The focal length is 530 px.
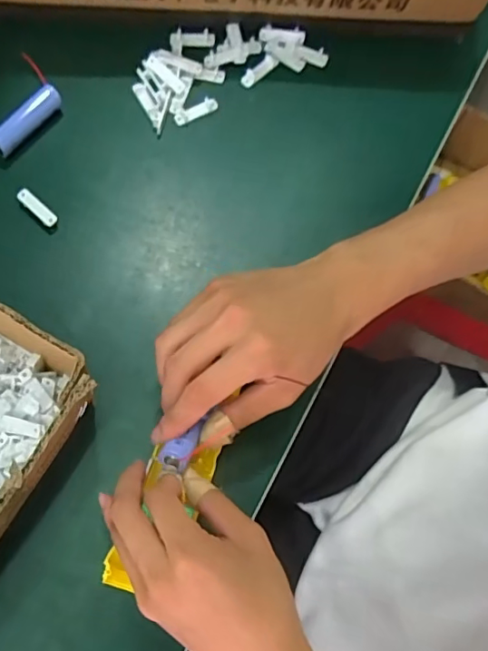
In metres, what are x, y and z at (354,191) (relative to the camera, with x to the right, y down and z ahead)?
(0.085, -0.102, 0.491)

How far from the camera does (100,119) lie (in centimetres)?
45.8

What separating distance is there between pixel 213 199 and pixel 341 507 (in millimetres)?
274

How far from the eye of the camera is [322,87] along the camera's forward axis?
50.3 centimetres

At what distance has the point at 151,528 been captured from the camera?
26.4 centimetres

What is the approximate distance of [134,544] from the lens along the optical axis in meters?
0.263

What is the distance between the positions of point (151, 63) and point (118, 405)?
280mm

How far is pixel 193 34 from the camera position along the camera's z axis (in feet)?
1.612

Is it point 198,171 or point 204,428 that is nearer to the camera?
point 204,428

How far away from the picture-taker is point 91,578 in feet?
1.056

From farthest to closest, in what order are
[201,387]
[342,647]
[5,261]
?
[5,261], [342,647], [201,387]

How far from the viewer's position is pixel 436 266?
0.379 m

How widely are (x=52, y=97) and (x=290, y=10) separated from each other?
0.203 m

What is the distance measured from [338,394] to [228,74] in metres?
0.279

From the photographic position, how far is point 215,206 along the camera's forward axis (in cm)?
45.4

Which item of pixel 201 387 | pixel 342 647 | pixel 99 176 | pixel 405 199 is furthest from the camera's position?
pixel 405 199

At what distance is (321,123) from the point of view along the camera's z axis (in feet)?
1.636

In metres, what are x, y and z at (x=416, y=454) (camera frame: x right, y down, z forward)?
(0.130, 0.107, 0.421)

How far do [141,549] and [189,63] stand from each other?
38.7 cm

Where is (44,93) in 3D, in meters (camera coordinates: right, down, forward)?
(-0.159, -0.172, 0.431)

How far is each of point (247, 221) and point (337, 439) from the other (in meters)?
0.194

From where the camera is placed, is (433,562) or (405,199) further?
(405,199)

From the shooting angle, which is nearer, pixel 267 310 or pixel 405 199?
pixel 267 310
